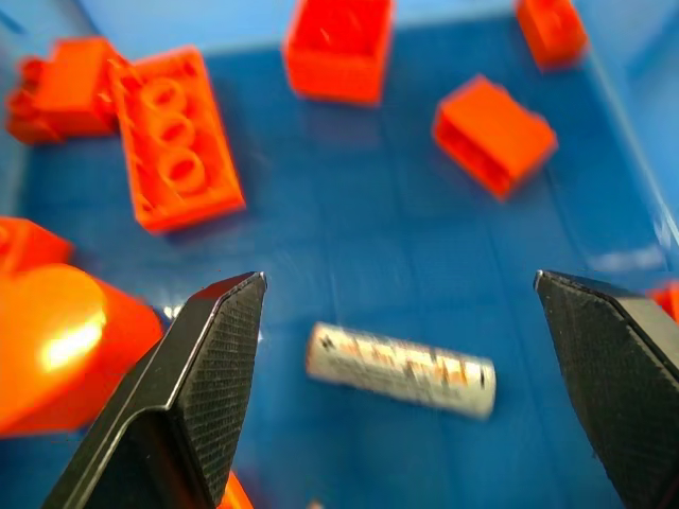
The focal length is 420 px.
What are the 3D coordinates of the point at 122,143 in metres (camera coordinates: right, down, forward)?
(-0.075, -0.039, 0.148)

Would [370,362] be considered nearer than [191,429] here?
No

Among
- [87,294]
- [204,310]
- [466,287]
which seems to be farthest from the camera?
[466,287]

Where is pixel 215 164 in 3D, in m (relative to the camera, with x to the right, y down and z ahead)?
(-0.038, -0.029, 0.136)

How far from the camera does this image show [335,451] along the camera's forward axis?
0.368ft

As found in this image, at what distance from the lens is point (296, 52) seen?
13.8 cm

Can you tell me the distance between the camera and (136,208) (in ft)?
0.420

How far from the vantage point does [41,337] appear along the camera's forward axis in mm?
92

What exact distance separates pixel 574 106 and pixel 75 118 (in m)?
0.179

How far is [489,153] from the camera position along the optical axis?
13.5 cm

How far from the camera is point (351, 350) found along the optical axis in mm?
117

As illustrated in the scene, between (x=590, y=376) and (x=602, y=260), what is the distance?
2.68 inches

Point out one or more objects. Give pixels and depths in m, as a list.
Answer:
- battery (400, 371): 0.114 m

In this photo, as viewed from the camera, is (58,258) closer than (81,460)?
No

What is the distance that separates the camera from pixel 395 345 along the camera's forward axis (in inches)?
4.66

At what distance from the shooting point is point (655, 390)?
0.208 ft

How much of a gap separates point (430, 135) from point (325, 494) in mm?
118

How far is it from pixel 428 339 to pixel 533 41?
0.124 meters
